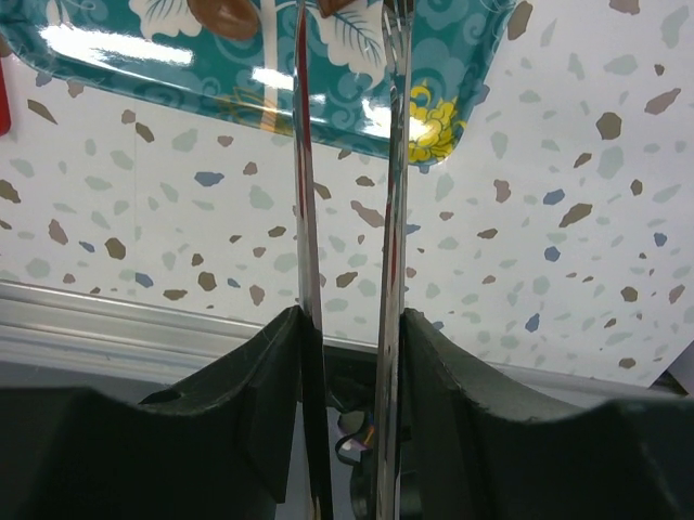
- Relative to where the hand is now, is the teal flowered tray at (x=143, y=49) left or right? Format: JSON
- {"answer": "left"}
- gripper pushed 300 mm where it points... still short of the teal flowered tray? Format: JSON
- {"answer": false}
